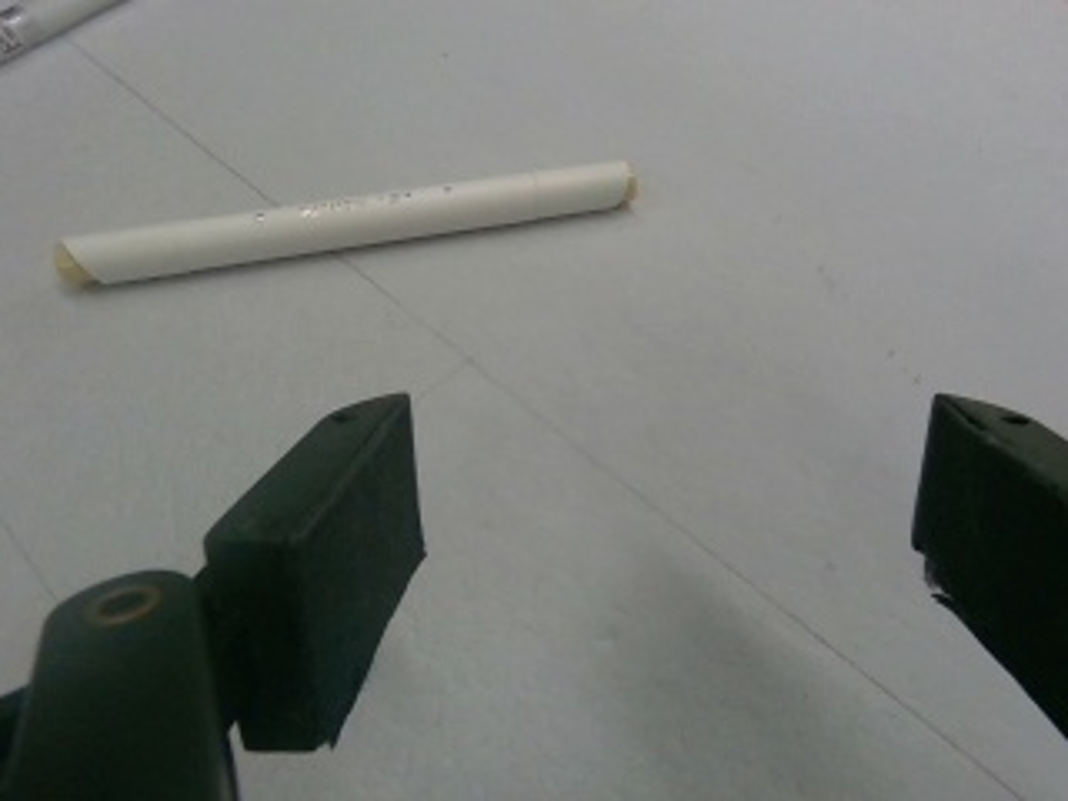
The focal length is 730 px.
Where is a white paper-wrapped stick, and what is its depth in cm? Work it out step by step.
Pixel: (345, 215)
Edge pixels: (58, 266), (636, 183)
Span in the image = √((636 − 58)² + (266 − 183)²) = 584 px
Physical span ≈ 14.7 cm
Depth = focal length × physical span / span in the image = 730 × 14.7 / 584 = 18.4 cm
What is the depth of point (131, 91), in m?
0.23
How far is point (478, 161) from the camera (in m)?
0.22
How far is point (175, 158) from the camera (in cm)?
21.4
